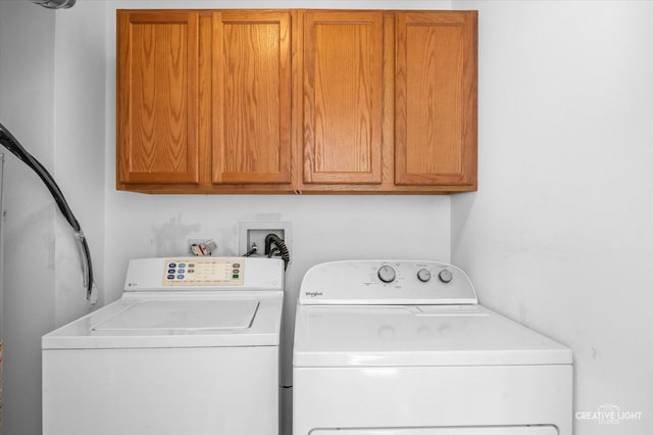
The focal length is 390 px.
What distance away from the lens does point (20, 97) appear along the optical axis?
1.58 meters

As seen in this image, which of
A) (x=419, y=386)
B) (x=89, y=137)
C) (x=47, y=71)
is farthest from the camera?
(x=89, y=137)

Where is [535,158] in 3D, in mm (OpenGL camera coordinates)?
(709, 199, -1328)

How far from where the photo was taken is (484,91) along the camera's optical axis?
1.70 m

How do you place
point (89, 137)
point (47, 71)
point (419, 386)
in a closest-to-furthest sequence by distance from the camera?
point (419, 386), point (47, 71), point (89, 137)

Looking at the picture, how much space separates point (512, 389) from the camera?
43.0 inches

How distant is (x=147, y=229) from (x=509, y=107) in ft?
5.96

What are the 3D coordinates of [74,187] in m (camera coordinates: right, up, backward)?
(-1.14, 0.14, -1.77)

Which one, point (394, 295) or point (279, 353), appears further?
point (394, 295)

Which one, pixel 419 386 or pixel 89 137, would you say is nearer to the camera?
pixel 419 386

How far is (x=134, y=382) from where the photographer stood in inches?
46.1

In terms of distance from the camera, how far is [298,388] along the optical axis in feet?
3.55

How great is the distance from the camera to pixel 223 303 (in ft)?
5.39

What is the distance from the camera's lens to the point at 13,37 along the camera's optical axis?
1593 millimetres

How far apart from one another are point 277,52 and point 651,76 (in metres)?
1.32

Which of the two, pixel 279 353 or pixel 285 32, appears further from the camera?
pixel 285 32

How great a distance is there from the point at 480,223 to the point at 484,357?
0.79 metres

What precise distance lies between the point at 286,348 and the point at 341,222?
731 mm

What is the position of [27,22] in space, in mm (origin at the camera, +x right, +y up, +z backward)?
(-1221, 793, -1594)

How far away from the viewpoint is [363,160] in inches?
68.3

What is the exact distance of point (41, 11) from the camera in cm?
159

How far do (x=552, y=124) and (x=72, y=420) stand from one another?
1.73 meters

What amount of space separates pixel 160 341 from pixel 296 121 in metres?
1.03
